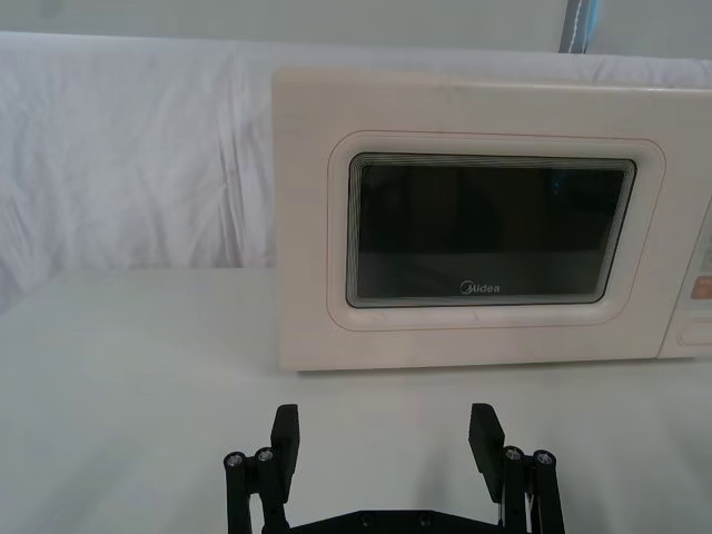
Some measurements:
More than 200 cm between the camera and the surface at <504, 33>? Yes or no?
no
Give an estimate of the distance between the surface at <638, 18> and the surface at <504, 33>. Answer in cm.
27.3 cm
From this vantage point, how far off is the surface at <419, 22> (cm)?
84.5 cm
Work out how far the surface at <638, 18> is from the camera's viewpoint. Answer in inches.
34.3 in
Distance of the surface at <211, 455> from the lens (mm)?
317 mm
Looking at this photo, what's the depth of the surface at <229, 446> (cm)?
32.5 cm
